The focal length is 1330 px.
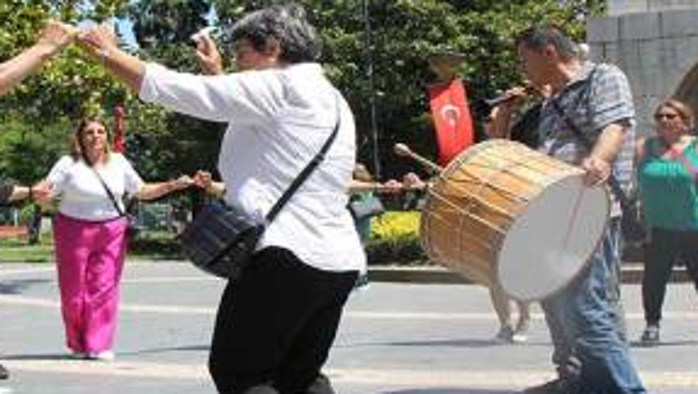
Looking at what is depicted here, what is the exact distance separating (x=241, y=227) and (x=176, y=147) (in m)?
34.5

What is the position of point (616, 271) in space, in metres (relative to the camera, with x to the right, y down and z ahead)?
(1.28, 0.35, 6.48)

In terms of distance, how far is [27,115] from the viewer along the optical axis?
2138cm

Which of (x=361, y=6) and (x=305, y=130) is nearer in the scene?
(x=305, y=130)

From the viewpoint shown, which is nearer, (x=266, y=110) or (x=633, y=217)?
(x=266, y=110)

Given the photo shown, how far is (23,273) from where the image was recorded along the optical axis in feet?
80.7

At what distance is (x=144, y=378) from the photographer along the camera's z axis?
28.5 ft

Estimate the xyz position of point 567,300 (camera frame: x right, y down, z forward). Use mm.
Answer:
(997, 468, 6176)

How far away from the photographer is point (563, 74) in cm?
650

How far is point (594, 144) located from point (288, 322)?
88.3 inches

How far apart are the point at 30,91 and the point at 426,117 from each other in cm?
1750

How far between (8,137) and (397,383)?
45225mm

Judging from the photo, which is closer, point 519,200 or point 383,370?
point 519,200

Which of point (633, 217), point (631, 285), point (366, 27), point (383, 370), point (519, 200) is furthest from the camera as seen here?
point (366, 27)

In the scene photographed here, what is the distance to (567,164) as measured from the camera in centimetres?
599

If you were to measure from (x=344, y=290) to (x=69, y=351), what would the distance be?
634 cm

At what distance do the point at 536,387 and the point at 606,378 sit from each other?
1.54 m

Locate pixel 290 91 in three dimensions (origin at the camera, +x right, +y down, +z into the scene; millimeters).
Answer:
(-202, -366, 4595)

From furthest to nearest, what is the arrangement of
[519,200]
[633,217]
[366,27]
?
[366,27] → [633,217] → [519,200]

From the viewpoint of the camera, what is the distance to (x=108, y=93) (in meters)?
19.9

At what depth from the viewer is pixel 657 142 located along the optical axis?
30.6ft

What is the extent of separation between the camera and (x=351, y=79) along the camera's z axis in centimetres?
3422

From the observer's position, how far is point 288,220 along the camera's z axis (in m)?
4.56
